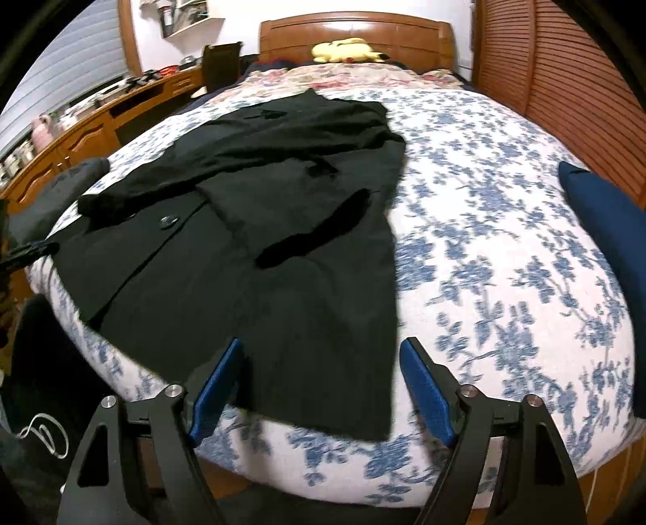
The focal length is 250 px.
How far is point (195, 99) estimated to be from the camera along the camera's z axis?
51.06 inches

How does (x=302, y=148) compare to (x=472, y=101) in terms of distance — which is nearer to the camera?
(x=302, y=148)

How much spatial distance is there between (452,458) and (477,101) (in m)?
0.814

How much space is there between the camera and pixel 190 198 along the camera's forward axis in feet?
0.823

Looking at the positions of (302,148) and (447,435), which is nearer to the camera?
(447,435)

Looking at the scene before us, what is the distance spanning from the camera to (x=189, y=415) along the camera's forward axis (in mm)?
63

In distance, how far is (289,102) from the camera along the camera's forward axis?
0.484m

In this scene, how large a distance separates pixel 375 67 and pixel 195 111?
1074 mm

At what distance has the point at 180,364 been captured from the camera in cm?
13.4

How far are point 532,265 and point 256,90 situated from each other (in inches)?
49.14

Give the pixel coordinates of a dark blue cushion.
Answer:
(606, 242)

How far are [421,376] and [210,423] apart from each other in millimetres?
84

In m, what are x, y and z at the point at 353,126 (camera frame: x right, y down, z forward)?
(0.044, -0.221, 0.316)

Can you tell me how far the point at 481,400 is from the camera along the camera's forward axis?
6.4 centimetres

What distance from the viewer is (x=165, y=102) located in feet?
3.762

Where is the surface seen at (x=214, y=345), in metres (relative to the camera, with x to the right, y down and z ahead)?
(-0.068, 0.042, 0.142)

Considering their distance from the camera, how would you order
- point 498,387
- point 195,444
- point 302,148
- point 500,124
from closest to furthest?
point 195,444 → point 498,387 → point 302,148 → point 500,124

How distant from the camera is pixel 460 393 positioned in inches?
2.80
